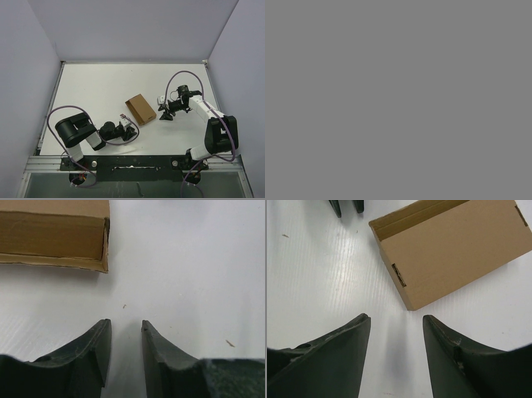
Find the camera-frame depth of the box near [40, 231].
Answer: ~13cm
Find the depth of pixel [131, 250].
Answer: ~20cm
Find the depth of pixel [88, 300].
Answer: ~17cm
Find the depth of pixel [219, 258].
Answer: ~22cm
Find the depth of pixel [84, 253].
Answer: ~15cm
